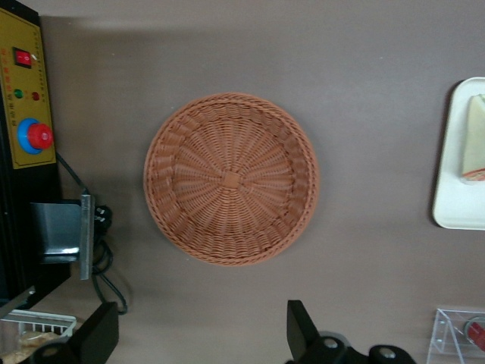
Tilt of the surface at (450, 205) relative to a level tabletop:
2°
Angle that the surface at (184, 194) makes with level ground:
3°
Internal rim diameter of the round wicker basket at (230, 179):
272 millimetres
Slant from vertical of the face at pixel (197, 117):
32°
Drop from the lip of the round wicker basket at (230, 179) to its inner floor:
45 millimetres
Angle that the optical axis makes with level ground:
80°
